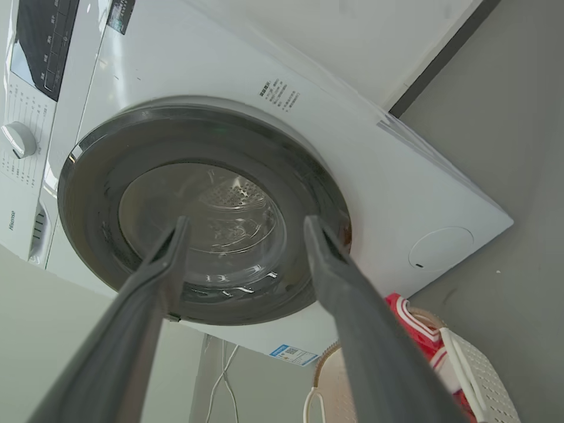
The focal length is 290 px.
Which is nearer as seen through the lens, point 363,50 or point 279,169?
point 279,169

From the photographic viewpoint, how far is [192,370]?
4.324ft

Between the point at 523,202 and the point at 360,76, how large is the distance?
0.578 meters

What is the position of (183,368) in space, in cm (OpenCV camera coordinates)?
(-45.8, 73.0, 129.9)

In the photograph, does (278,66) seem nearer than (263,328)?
Yes

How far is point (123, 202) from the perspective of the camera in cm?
46.5

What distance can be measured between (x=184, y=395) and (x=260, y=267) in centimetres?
101.6

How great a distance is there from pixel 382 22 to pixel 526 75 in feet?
1.271

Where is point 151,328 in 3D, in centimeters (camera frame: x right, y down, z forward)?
(-3.5, 3.1, 7.3)

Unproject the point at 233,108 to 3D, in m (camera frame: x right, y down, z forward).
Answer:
(-0.065, -0.138, 0.380)

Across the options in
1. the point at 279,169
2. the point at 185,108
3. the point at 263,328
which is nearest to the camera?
the point at 185,108

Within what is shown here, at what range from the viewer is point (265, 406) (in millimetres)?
940

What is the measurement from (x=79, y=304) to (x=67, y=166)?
964mm

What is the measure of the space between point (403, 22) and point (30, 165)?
0.991 m

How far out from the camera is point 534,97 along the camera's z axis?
64.8 cm

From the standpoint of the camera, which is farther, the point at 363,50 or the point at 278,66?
the point at 363,50

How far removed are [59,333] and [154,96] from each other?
1.074 m

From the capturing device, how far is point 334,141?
0.423 meters

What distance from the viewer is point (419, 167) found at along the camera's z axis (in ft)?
1.507

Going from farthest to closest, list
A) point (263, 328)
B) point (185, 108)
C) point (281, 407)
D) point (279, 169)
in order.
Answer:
point (281, 407)
point (263, 328)
point (279, 169)
point (185, 108)

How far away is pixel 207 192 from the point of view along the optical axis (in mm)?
528

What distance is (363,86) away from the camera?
3.129 feet

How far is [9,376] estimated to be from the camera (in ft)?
2.635
